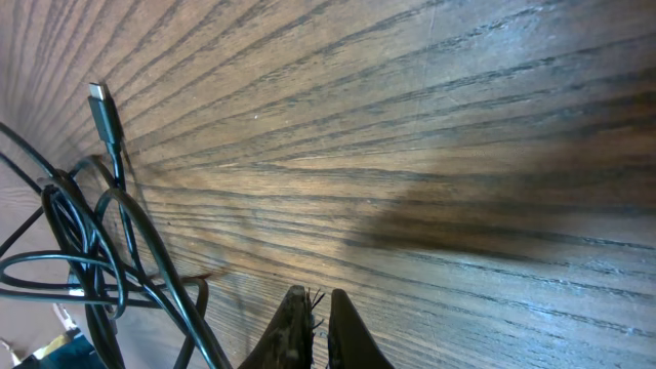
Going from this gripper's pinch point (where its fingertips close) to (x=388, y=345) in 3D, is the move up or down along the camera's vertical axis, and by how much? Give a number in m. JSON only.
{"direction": "down", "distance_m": 0.026}

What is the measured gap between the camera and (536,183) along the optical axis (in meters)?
0.069

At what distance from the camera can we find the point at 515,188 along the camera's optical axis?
0.072 metres

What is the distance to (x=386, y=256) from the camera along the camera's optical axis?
0.103 m

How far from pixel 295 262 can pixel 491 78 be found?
0.097 m

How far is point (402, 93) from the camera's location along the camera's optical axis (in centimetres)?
7.7

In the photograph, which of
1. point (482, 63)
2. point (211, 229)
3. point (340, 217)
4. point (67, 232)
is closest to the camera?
point (482, 63)

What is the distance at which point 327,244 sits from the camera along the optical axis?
0.384 feet

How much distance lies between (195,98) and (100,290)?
6.33 inches

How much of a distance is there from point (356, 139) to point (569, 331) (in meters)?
0.070

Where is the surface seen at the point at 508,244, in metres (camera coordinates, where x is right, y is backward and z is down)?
(0.044, -0.078, 0.015)

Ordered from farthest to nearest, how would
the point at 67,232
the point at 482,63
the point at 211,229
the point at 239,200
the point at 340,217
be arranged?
the point at 67,232 > the point at 211,229 > the point at 239,200 > the point at 340,217 > the point at 482,63

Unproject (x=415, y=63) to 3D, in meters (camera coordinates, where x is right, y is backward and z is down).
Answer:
(0.020, -0.072, -0.026)

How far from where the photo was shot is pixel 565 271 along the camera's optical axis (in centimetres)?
7.4

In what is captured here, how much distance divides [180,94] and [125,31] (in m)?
0.035

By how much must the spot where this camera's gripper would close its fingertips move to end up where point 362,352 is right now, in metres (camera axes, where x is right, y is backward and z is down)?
(0.007, 0.035, -0.004)

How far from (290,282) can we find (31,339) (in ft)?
3.134

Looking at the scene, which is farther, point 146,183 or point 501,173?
point 146,183

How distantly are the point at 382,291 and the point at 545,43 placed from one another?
0.083m

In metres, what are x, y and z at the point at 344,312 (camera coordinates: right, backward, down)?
(0.005, -0.076, 0.029)

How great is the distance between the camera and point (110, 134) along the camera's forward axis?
0.556ft

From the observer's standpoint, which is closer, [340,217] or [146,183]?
[340,217]

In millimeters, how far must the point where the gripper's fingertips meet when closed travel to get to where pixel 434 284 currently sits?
33

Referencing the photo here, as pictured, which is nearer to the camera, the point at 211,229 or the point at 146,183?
the point at 211,229

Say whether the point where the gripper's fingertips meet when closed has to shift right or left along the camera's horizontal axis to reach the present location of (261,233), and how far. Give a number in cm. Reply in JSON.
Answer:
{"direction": "left", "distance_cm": 2.6}

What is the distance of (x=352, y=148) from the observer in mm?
92

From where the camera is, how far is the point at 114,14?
13.0cm
